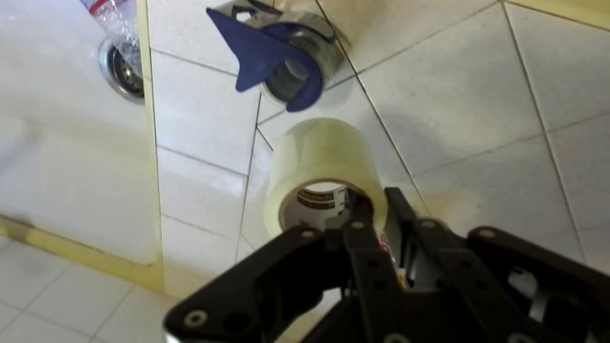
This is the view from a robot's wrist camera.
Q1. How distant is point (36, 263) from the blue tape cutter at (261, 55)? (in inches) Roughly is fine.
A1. 22 in

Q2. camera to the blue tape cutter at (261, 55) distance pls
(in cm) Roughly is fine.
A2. 23 cm

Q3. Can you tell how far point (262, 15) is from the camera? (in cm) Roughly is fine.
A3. 26 cm

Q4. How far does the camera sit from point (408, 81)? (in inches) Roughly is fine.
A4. 11 in

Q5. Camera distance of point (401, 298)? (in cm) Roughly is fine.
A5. 8 cm

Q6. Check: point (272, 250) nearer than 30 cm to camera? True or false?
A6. true

